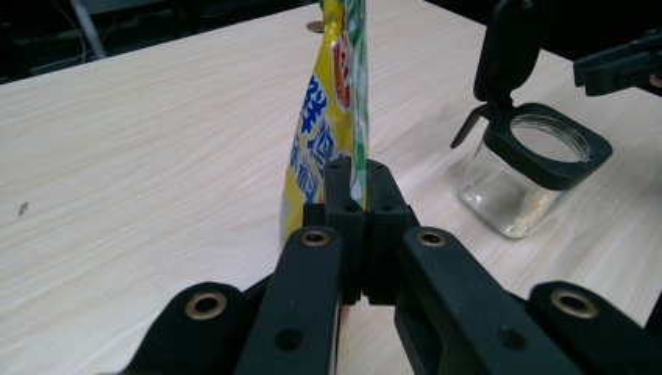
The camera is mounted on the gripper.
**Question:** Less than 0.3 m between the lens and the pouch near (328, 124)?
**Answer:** Yes.

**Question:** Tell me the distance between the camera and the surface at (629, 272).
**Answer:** 0.277 m.

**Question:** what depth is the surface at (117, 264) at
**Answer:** 0.252 m.

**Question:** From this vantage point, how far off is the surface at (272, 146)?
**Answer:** 0.351 m.

